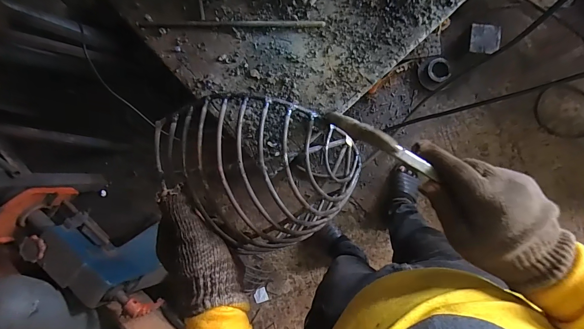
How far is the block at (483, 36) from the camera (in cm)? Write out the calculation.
Edge pixels: (470, 38), (501, 38)
Actual span ≈ 10.8 cm
Apparent span = 501 − 470 = 31 px
Focal length ≈ 320 px
Distance from the camera = focal length × actual span / apparent span = 320 × 10.8 / 31 = 111.5 cm
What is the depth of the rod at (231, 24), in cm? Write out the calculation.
Edge pixels: (138, 24), (325, 24)
Actual span ≈ 20.3 cm
Apparent span = 325 − 138 = 187 px
Distance from the camera = focal length × actual span / apparent span = 320 × 20.3 / 187 = 34.7 cm
